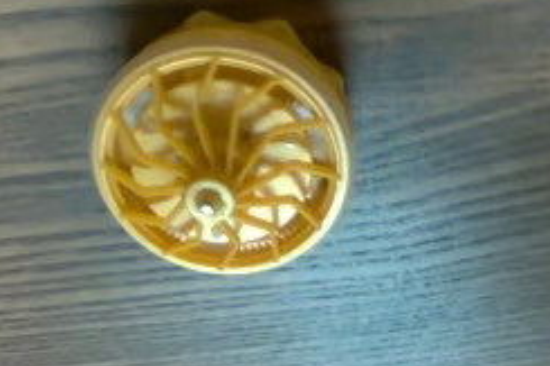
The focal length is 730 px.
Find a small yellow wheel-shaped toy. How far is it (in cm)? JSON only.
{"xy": [223, 122], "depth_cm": 13.7}
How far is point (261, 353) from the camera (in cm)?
19.3
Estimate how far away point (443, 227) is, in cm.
17.4
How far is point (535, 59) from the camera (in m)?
0.156
